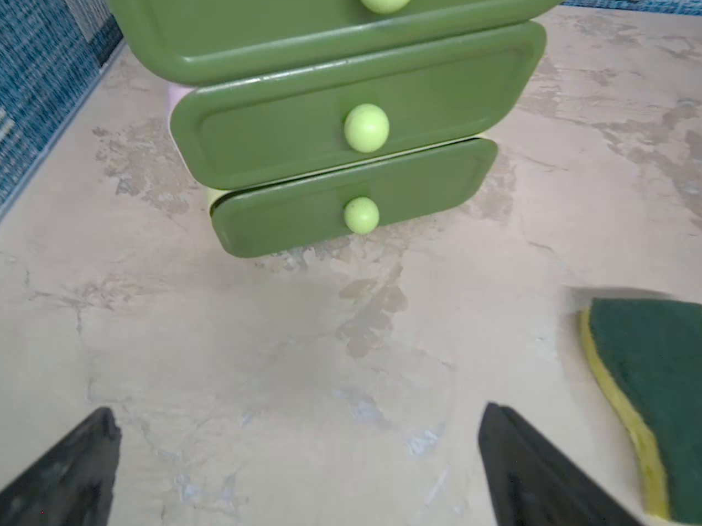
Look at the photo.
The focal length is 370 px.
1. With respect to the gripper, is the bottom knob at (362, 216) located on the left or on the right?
From what I can see, right.
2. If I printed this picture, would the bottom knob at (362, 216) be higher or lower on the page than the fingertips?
The bottom knob at (362, 216) is higher in the picture.
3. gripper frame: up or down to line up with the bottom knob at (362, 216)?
It's down.
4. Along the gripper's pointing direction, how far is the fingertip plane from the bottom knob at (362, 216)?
The bottom knob at (362, 216): 0.165 m.
